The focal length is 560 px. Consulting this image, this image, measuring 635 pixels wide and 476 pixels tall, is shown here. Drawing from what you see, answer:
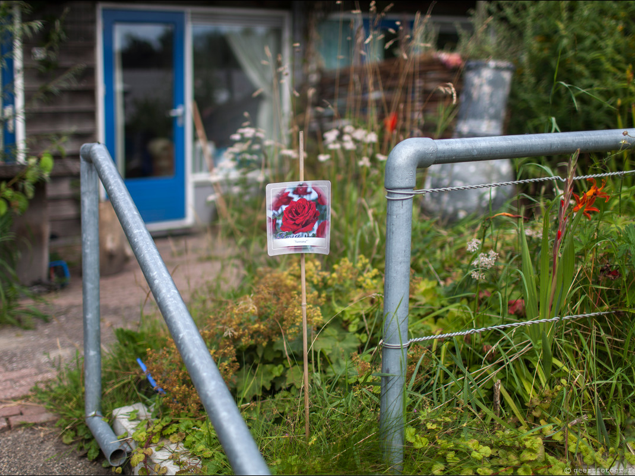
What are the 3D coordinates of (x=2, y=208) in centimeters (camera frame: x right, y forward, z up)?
(-187, 331, 17)

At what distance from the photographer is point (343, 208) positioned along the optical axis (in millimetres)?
3110

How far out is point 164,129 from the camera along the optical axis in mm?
5850

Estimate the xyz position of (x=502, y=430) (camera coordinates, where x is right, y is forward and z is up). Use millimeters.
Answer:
(566, 1729, -589)

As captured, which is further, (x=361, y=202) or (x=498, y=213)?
(x=361, y=202)

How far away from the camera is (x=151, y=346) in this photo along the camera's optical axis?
244 centimetres

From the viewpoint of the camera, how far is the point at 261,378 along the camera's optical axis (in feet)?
6.72

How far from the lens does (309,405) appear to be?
1.82m

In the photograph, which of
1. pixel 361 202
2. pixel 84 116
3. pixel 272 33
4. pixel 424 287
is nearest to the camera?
pixel 424 287

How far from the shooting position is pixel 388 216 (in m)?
1.48

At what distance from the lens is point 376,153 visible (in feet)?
10.6

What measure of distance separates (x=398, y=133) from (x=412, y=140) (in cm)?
200

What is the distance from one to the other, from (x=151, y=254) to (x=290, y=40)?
5356 mm

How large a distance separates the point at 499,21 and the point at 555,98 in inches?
91.8

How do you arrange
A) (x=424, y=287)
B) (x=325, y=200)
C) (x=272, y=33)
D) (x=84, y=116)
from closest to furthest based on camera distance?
(x=325, y=200) < (x=424, y=287) < (x=84, y=116) < (x=272, y=33)

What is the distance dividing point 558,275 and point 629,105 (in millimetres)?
2207

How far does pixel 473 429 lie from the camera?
167 centimetres

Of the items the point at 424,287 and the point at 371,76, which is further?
the point at 371,76

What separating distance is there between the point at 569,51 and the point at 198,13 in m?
3.69

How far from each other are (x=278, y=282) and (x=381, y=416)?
34.4 inches

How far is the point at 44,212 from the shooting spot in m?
4.00

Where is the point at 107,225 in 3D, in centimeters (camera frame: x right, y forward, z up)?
(-166, 441, 10)

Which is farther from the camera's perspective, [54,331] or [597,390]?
[54,331]
